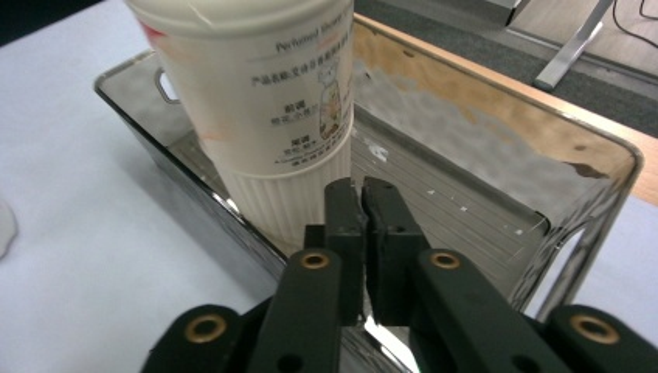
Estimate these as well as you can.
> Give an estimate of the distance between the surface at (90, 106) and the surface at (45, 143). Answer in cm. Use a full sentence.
The surface at (90, 106) and the surface at (45, 143) sit about 4.8 centimetres from each other.
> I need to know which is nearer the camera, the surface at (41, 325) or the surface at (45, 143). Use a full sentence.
Comparing the surface at (41, 325) with the surface at (45, 143), the nearer to the camera is the surface at (41, 325).
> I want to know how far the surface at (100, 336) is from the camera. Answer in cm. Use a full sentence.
From where the picture was taken, the surface at (100, 336) is about 19.5 centimetres away.
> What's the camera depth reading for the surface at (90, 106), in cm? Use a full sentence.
The surface at (90, 106) lies at roughly 30.4 centimetres from the camera.
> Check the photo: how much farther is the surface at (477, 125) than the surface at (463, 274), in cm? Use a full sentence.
How much farther the surface at (477, 125) is than the surface at (463, 274) from the camera: 14.9 centimetres.
